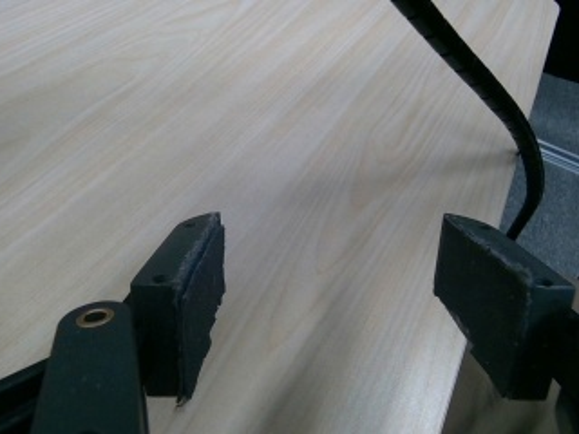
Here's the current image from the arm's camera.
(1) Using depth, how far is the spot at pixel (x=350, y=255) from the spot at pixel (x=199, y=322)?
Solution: 4.3 inches
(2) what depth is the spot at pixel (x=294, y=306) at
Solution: 6.4 inches
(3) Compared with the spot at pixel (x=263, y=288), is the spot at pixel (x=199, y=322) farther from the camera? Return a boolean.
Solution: False
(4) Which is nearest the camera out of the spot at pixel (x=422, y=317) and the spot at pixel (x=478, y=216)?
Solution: The spot at pixel (x=422, y=317)
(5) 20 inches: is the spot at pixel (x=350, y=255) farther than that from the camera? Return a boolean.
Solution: False
